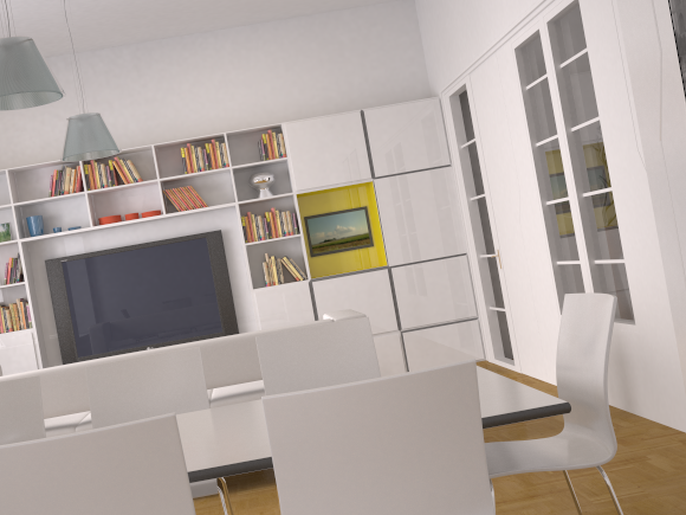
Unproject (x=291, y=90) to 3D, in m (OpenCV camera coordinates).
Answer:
(-0.49, -1.59, 10.01)

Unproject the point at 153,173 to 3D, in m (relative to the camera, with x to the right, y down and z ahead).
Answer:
(-1.79, -0.79, 9.79)

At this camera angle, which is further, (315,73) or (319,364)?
(315,73)

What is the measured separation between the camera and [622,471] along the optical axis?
4854 mm

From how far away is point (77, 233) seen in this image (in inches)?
379

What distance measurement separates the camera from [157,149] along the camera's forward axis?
32.1ft

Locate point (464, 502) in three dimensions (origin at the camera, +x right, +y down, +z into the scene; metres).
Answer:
(0.27, 0.55, 2.36)

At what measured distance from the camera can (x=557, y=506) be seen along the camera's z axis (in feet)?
14.6

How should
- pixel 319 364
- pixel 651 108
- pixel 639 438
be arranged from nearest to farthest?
1. pixel 319 364
2. pixel 651 108
3. pixel 639 438

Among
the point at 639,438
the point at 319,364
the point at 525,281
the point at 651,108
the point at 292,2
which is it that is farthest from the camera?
the point at 292,2

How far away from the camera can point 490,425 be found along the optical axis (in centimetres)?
272

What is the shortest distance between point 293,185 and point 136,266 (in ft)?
5.42

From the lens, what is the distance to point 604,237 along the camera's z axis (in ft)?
20.5

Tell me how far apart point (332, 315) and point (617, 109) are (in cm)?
196

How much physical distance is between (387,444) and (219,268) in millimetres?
7576

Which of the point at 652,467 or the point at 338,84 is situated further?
the point at 338,84

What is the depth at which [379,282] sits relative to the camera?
9.68 metres

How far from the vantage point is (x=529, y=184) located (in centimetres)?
742

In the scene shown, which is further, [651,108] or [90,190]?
[90,190]

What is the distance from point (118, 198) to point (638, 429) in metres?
5.66

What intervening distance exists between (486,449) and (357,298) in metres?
6.19

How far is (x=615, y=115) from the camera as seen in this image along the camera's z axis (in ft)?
18.5

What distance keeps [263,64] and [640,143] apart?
5301 millimetres
